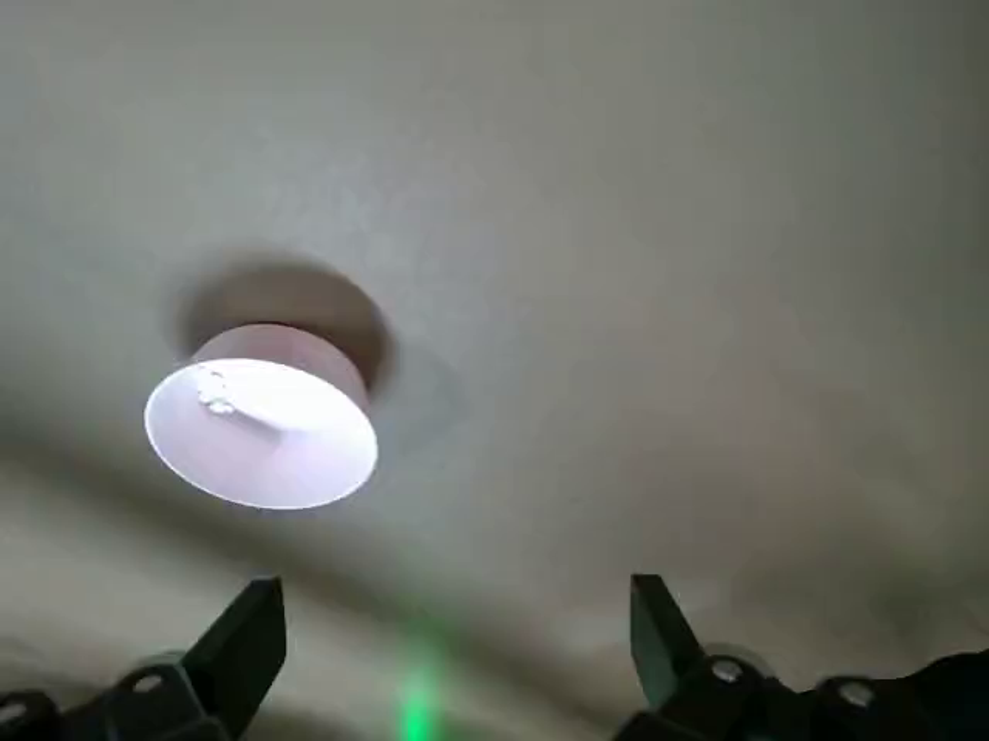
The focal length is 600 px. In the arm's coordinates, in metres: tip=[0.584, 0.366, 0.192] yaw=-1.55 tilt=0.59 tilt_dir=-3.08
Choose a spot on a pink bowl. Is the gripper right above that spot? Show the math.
Pink bowl: at (265, 434)
Where the gripper would land: (468, 237)
Error right in the image ≈ -0.130 m
Error up in the image ≈ -0.122 m
Image right, in the arm's axes = (cos(yaw), sin(yaw)) = (cos(-1.55), sin(-1.55)) = (0.021, -1.000)
Image up, in the arm's axes = (-sin(yaw), cos(yaw)) = (1.000, 0.021)
Move = error right × image right + error up × image up = -0.130 × (0.021, -1.000) + (-0.122) × (1.000, 0.021) = (-0.125, 0.127) m
New position = tip + move = (0.584, 0.366) + (-0.125, 0.127) = (0.459, 0.493) m
Length of the move = √((-0.125)² + 0.127²) = 0.178 m
Lined up (within 0.02 m)? 0.178 ≥ 0.02, so no
